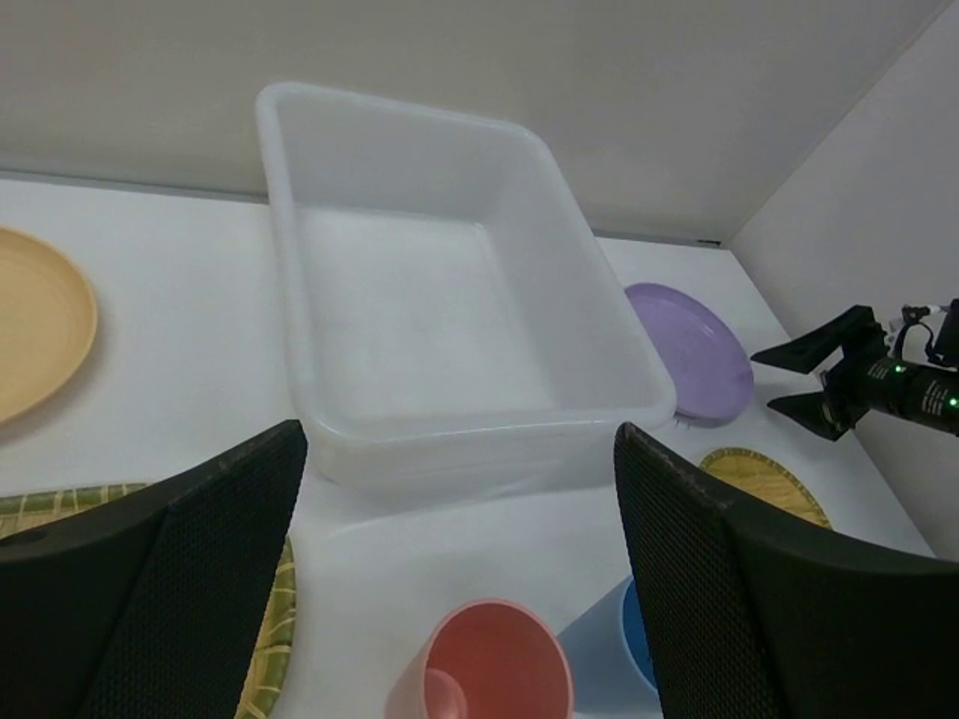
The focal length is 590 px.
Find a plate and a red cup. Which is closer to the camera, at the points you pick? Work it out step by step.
Plate: pixel (48, 303), depth ≈ 46.3 cm
Red cup: pixel (490, 662), depth ≈ 36.7 cm
Compare the depths: 36.7 < 46.3
Answer: red cup
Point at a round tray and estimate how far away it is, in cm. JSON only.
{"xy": [740, 468], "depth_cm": 63.2}
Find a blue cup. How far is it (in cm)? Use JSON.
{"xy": [604, 644], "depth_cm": 36.5}
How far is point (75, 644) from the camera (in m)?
0.067
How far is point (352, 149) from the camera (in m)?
0.607
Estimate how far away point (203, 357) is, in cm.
49.2
